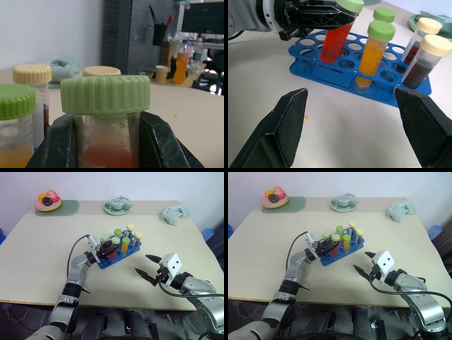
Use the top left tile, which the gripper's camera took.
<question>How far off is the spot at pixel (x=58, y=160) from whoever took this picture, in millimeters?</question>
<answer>63</answer>
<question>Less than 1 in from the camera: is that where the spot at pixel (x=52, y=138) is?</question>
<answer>No.</answer>
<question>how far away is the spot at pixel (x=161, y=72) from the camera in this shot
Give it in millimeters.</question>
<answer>1218</answer>
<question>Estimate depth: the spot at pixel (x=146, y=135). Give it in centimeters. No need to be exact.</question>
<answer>8</answer>
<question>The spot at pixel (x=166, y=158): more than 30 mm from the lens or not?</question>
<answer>Yes.</answer>
